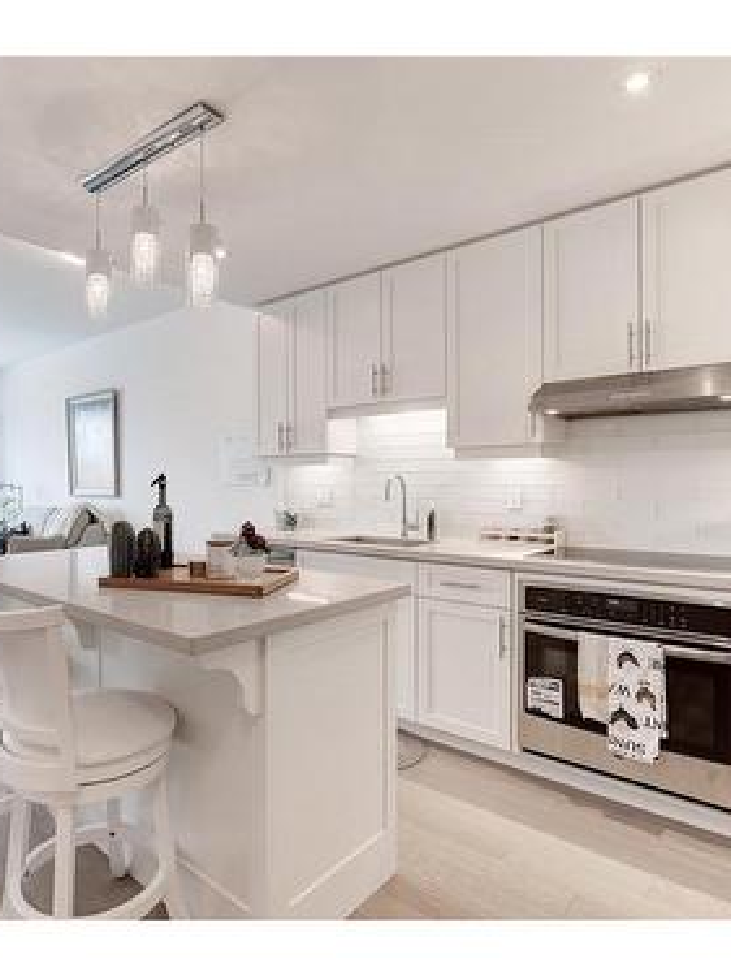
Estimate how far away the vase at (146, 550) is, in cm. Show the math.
Endpoints: (148, 527), (148, 578)
Actual span ≈ 16.2 cm
Span in pixels = 578 - 527 = 51 px
Focal length ≈ 610 px
Distance from the camera = focal length × actual span / span in pixels = 610 × 16.2 / 51 = 193.8 cm
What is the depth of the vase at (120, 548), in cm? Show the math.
Endpoints: (123, 519), (120, 577)
Actual span ≈ 18.6 cm
Span in pixels = √((123 - 120)² + (577 - 519)²) = 58 px
Distance from the camera = focal length × actual span / span in pixels = 610 × 18.6 / 58 = 195.6 cm
